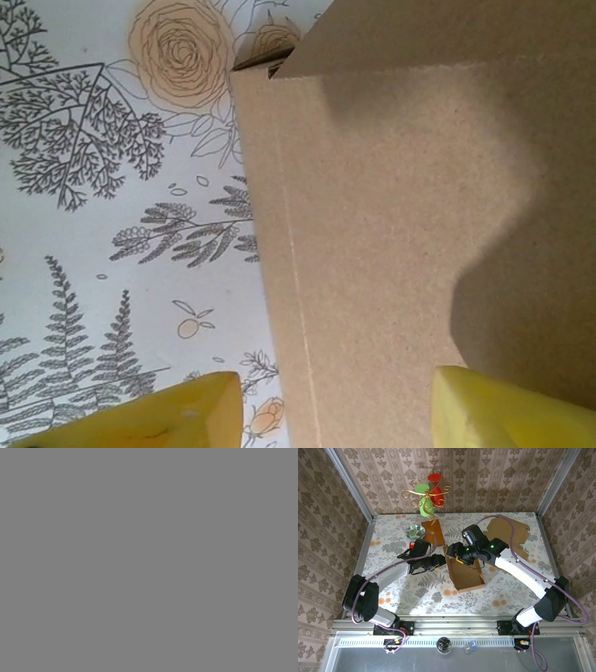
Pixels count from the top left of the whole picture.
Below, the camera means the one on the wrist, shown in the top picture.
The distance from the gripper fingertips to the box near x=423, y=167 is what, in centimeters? Approximately 4.9 centimetres.
